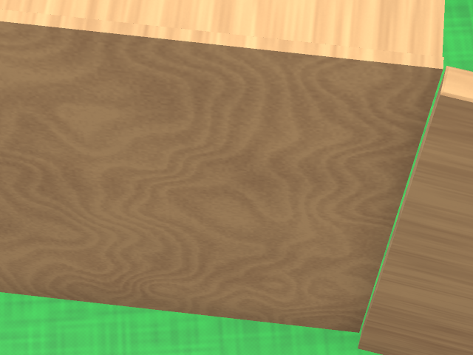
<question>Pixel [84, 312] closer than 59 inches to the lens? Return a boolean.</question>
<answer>True</answer>
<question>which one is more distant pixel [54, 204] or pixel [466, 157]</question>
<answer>Pixel [54, 204]</answer>
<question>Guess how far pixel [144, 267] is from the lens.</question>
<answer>29.2 inches</answer>
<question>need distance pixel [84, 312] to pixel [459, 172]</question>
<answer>12.0 inches</answer>
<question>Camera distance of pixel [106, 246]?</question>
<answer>28.4 inches</answer>
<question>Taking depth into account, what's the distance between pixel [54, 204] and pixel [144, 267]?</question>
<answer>3.3 inches</answer>
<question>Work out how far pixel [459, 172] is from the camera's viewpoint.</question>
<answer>22.6 inches</answer>
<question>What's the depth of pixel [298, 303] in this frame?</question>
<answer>30.1 inches</answer>
